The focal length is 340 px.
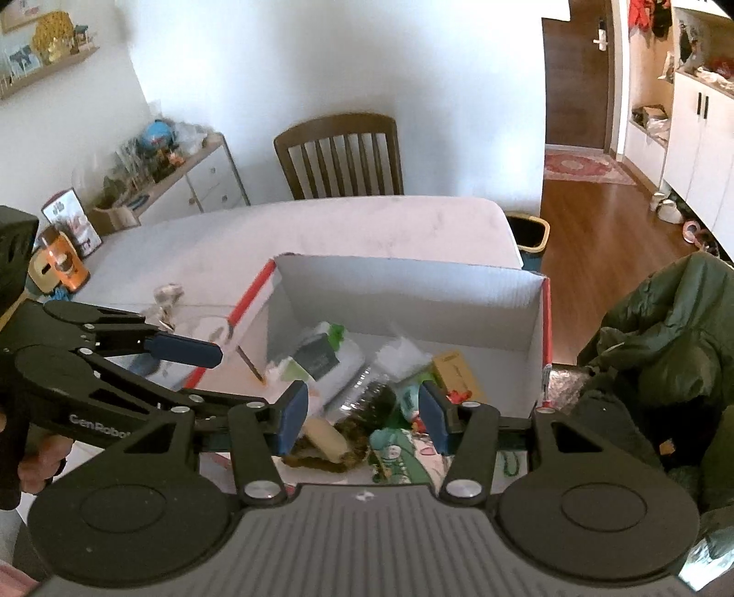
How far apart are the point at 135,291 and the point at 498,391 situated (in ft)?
2.19

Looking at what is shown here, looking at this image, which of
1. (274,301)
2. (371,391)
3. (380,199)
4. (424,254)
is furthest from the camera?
(380,199)

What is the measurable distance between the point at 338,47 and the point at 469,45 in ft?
1.46

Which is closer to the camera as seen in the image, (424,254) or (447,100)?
(424,254)

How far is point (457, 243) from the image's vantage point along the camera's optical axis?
1.586 feet

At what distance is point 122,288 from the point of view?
2.006 ft

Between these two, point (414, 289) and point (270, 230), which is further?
point (270, 230)

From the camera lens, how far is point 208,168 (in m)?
1.18

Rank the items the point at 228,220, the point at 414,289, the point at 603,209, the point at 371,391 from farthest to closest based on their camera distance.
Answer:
the point at 603,209
the point at 228,220
the point at 414,289
the point at 371,391

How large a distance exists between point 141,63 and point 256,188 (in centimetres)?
85.5

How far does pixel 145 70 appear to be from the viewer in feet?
3.28

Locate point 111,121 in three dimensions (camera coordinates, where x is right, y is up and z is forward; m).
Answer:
(-1.030, 0.756, 0.961)

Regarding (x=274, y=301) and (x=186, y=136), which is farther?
(x=186, y=136)

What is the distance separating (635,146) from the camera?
69.95 inches

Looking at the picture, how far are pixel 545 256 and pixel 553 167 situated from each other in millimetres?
1047

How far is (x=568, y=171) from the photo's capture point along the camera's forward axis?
6.573 feet

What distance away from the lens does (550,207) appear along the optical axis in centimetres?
177.6

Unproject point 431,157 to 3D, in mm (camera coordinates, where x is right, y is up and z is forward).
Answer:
(253, 562, 1195)

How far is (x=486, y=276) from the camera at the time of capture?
0.937 feet

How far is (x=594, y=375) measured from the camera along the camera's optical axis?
57.6 cm

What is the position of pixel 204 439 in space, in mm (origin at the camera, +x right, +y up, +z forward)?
(-43, -35, 80)

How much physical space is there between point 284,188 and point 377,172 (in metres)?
0.46

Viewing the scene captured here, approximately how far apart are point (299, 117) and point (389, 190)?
45.6 cm
